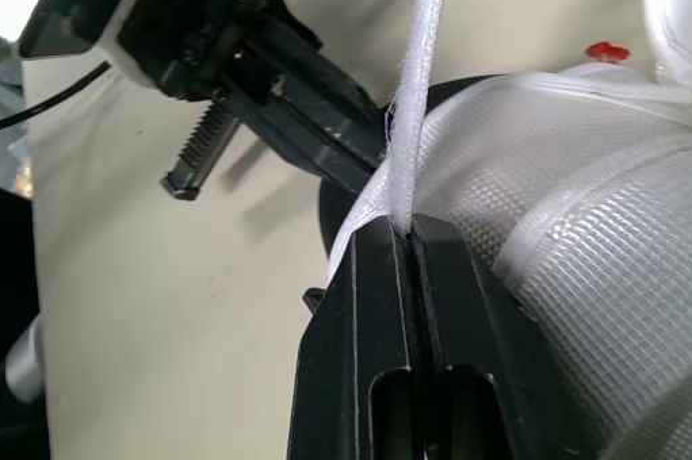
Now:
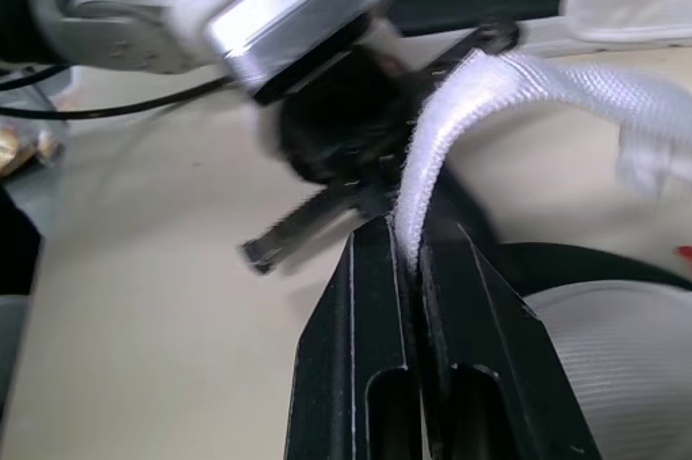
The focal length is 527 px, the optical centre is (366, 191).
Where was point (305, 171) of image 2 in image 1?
[180, 93]
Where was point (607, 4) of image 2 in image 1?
out of view
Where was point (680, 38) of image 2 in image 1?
out of view
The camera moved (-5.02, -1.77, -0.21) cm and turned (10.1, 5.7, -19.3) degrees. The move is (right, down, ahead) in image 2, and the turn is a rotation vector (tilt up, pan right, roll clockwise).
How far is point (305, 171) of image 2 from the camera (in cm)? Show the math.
In image 1: (180, 93)
Lens distortion: small
With the camera's turn undone = (180, 93) rotated by (-10.1, -5.7, 19.3) degrees = (154, 118)
Parallax in x = 154 - 305 = -151 px
Pixels from centre = 154 - 366 = -212 px
Depth = (focal length * move right - pixels from centre * move ahead) / parallax = (527 * (-5.02) - (-212) * (-0.21)) / (-151) = (-2645.54 - 44.52) / (-151) = -2690.06 / (-151) = 17.8 cm
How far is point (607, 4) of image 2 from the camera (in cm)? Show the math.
In image 1: out of view, so can't triangulate
Depth ≈ 24.4 cm
